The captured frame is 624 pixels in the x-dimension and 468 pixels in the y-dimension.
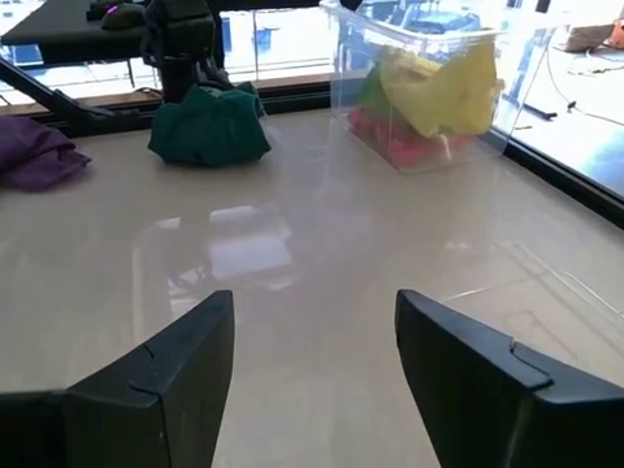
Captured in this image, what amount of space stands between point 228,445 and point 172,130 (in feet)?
1.149

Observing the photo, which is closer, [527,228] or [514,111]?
[527,228]

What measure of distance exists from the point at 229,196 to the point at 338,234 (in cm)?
12.6

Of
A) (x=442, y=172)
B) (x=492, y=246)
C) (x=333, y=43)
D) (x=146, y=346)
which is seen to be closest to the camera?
(x=146, y=346)

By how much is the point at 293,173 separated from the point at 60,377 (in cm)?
31.2

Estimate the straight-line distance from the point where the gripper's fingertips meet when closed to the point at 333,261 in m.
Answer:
0.252

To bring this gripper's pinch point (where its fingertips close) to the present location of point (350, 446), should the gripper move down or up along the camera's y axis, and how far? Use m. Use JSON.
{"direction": "down", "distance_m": 0.098}

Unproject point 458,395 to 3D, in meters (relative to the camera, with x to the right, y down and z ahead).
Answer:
(0.026, 0.029, 0.079)

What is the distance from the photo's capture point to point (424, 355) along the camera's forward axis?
0.091 metres

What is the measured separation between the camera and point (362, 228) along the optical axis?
1.324 feet

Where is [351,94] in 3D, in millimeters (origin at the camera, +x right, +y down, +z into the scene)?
(51, -182, 560)

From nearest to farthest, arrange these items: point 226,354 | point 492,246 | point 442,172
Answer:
point 226,354 → point 492,246 → point 442,172

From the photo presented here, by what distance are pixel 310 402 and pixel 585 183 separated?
1.240ft

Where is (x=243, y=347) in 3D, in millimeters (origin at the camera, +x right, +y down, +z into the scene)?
(-46, 77, 285)

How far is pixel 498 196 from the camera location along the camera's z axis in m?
0.458

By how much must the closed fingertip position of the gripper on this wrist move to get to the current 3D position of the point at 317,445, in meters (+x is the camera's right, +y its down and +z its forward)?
(0.000, 0.097, 0.125)

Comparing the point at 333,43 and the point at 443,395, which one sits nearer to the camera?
the point at 443,395

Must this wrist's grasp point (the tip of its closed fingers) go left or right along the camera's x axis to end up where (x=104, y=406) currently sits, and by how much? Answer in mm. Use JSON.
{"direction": "left", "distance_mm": 24}

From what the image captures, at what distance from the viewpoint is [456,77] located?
1.441 ft

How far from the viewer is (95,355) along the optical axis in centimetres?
27.1

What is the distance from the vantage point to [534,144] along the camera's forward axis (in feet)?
1.795

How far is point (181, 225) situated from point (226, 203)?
5.6 centimetres

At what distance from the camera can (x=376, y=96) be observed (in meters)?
0.505

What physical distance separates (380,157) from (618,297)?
27.6cm

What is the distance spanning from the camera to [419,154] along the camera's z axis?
0.496 metres

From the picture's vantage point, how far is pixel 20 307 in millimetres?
302
